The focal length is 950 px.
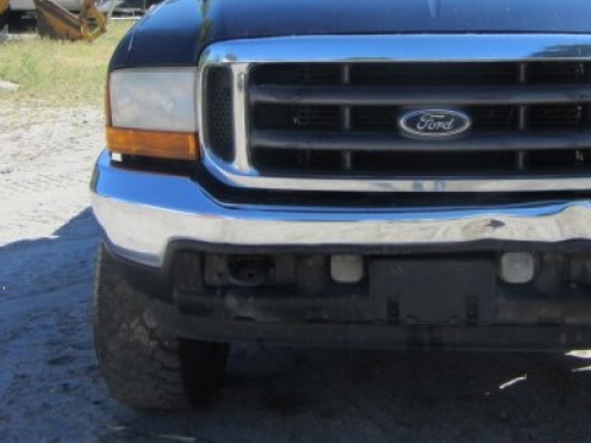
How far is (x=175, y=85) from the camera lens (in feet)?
8.52

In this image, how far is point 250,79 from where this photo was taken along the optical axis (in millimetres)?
2527

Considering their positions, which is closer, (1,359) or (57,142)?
(1,359)

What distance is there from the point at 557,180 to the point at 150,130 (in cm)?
111

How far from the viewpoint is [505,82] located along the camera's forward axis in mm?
2448

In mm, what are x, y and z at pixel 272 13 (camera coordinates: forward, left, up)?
(2608, 65, 575)

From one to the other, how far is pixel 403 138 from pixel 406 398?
1.23m

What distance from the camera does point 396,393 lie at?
341 centimetres

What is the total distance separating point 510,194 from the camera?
2.47 metres

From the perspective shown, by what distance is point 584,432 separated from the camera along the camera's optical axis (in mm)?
3082

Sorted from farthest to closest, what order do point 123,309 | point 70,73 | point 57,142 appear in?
point 70,73 > point 57,142 > point 123,309

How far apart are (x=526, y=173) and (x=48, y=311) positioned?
8.15 ft

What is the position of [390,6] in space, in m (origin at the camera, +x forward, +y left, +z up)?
(2.56, -0.26, 0.59)

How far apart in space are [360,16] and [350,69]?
6.4 inches

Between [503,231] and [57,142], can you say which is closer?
[503,231]

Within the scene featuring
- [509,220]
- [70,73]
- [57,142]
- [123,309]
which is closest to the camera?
[509,220]

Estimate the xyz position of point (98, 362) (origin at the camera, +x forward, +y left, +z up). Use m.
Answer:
(3.26, 0.65, -0.46)

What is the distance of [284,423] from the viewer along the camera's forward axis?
127 inches

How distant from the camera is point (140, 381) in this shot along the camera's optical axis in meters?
3.07

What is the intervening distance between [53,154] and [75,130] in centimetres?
107

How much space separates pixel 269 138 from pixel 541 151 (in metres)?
0.72

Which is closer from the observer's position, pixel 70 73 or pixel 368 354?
pixel 368 354

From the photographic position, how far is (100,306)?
303 centimetres
